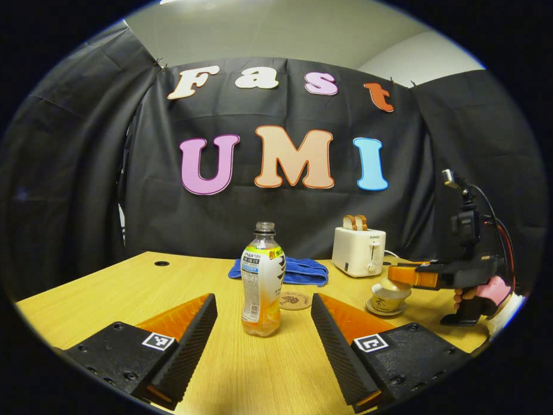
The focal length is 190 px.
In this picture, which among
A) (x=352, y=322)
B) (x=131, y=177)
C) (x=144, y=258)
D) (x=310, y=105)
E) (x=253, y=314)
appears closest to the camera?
(x=352, y=322)

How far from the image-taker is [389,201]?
2.566 ft

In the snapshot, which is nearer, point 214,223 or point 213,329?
point 213,329

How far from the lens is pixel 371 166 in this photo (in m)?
0.79

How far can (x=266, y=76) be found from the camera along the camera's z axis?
30.66 inches

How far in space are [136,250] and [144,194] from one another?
0.961 feet

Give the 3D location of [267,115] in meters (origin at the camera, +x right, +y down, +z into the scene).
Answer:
(-0.035, -0.469, 0.762)

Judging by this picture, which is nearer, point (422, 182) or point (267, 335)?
point (267, 335)

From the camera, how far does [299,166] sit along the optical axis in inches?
29.85

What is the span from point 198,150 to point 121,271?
610 mm

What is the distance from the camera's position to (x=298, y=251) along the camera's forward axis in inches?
29.74

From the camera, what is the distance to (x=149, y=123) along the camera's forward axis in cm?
67.4

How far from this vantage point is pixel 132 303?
23.9 centimetres

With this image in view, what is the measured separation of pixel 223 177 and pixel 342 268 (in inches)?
22.89

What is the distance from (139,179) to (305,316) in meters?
0.84

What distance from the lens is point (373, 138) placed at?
807 millimetres

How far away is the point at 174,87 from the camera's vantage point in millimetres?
732

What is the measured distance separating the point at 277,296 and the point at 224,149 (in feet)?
2.27

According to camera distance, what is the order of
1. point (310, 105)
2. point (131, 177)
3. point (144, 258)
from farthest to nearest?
point (310, 105)
point (131, 177)
point (144, 258)

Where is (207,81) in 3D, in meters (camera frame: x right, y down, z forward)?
(-0.360, -0.779, 0.756)

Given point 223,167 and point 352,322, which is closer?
point 352,322

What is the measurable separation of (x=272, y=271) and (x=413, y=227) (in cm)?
84.9

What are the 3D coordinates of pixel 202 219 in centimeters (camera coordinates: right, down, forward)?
(-29.8, 5.4, 72.0)
